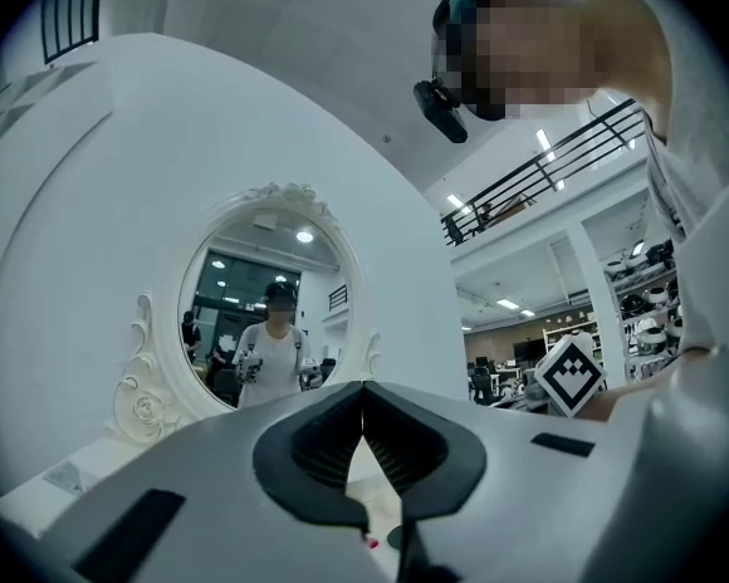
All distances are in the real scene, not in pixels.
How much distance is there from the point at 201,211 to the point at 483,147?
16.872 feet

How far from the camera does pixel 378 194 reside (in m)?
0.841

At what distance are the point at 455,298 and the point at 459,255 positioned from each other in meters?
2.443

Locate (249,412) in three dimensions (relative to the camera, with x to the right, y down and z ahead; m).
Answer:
(-0.048, 0.052, 0.065)

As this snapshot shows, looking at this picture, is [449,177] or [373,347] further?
[449,177]

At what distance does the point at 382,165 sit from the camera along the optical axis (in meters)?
0.990

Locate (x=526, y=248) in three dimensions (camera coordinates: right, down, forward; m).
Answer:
(2.524, -0.665, 2.404)

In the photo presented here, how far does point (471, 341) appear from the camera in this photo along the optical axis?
635.4cm

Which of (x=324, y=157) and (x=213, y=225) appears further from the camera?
(x=324, y=157)

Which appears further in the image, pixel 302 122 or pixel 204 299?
pixel 302 122

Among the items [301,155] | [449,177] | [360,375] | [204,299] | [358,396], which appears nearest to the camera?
[358,396]

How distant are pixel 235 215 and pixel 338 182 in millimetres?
425

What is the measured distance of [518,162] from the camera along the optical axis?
314.7 centimetres

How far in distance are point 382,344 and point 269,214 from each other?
0.531 metres

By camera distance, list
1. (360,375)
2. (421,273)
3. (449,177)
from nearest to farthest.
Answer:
(360,375), (421,273), (449,177)

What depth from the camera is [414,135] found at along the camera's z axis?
3.436 metres

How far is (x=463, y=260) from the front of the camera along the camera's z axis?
3.070 metres

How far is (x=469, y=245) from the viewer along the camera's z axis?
9.630 ft

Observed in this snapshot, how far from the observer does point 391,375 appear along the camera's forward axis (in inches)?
22.26

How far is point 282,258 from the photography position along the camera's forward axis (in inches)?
20.47

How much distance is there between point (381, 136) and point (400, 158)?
2.345 ft

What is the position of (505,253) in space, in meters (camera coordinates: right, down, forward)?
(2.184, -0.583, 2.508)

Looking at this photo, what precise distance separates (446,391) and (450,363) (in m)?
0.127
